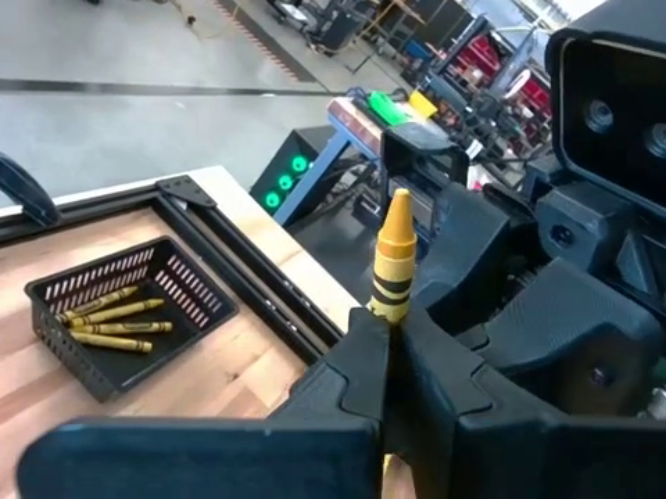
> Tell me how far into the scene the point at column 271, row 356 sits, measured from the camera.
I'd say 51.9 centimetres.
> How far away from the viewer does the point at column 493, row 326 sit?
About 11.5 centimetres from the camera.
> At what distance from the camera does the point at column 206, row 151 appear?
Close to 249.7 centimetres.
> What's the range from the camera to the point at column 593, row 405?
Around 11.2 centimetres.
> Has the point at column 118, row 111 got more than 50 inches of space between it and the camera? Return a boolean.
True
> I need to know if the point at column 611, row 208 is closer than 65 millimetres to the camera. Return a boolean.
False
